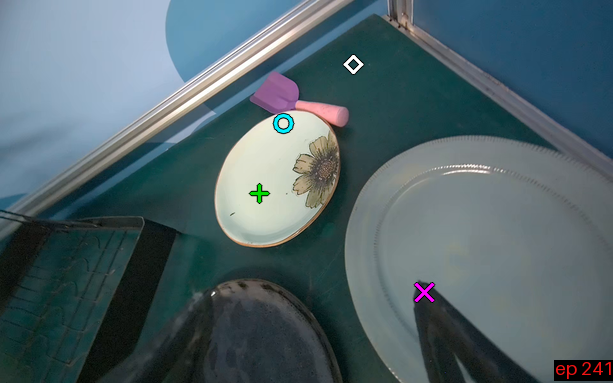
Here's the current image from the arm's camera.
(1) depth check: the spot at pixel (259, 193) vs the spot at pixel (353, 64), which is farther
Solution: the spot at pixel (353, 64)
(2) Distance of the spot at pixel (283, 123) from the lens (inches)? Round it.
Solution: roughly 13 in
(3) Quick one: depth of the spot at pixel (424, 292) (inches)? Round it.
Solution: roughly 3 in
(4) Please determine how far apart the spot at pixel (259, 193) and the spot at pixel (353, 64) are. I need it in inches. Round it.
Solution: roughly 10 in
